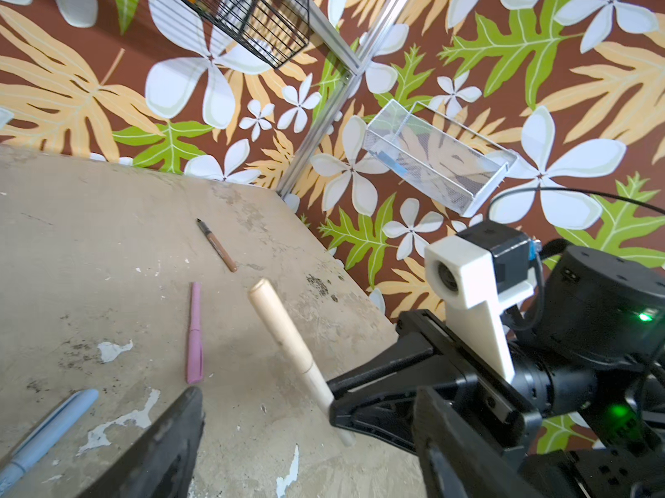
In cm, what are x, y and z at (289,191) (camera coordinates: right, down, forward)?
(-14.2, -17.5, 89.8)

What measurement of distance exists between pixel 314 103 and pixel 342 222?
12.41 inches

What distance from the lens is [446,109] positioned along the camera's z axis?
669mm

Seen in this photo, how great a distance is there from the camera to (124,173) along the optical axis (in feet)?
1.486

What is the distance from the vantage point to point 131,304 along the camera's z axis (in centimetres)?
30.1

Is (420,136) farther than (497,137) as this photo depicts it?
Yes

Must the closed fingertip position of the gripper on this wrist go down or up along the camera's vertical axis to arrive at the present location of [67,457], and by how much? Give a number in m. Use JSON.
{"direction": "down", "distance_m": 0.094}

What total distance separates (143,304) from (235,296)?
0.128 meters

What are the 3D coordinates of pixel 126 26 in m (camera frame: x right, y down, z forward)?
(-0.301, -0.303, 0.378)

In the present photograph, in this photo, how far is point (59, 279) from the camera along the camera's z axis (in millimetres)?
269

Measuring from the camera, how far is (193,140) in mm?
572

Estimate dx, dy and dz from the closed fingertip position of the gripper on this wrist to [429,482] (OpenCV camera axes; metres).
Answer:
(0.038, 0.016, -0.006)

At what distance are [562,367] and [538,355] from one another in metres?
0.016

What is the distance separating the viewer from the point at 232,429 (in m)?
0.281

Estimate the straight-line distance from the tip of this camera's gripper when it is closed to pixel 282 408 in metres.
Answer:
0.280

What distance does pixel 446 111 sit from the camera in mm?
669

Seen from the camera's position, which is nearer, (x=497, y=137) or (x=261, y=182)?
(x=497, y=137)

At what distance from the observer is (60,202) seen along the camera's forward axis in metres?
0.333

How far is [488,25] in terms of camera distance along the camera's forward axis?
2.037 feet

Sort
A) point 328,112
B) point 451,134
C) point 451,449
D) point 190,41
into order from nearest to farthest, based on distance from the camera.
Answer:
point 451,449, point 190,41, point 451,134, point 328,112

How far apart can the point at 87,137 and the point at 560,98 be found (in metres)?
0.857

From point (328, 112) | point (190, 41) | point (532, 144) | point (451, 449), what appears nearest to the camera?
point (451, 449)

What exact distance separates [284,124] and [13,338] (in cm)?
65.5

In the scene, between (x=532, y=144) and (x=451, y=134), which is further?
(x=451, y=134)

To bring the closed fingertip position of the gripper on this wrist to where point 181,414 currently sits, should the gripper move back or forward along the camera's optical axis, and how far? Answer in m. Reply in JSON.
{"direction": "back", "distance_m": 0.018}

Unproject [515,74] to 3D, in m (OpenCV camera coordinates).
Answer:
(0.370, -0.333, 0.603)

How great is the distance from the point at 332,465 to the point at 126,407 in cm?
22.8
